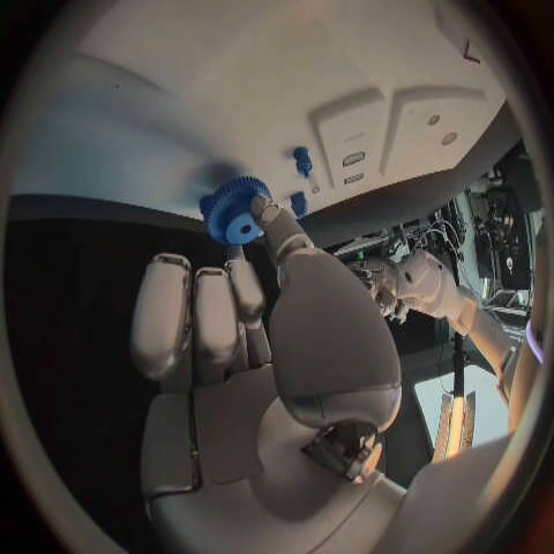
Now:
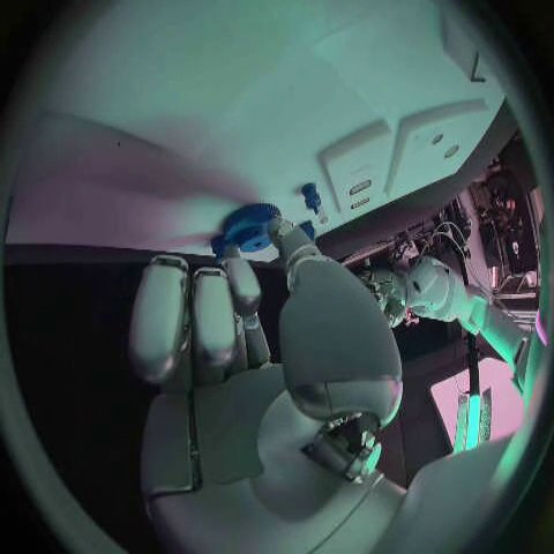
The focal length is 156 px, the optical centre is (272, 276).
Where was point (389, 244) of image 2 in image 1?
[383, 239]
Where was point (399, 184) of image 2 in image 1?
[395, 164]
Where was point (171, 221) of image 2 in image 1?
[159, 174]
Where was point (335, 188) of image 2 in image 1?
[327, 156]
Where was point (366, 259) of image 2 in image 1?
[359, 251]
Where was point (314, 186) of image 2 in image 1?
[305, 150]
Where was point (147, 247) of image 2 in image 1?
[135, 204]
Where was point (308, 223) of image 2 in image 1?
[300, 194]
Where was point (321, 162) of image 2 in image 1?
[313, 123]
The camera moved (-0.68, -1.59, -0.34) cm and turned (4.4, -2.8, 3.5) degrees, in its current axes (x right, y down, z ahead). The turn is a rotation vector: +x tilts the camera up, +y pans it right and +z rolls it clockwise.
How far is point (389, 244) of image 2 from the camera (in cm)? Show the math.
In image 1: (383, 239)
Lens distortion: too large to triangulate
Depth by eye ≈ 124.1 cm
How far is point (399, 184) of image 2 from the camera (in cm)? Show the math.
In image 1: (395, 164)
Lens distortion: too large to triangulate
Depth by eye ≈ 13.6 cm
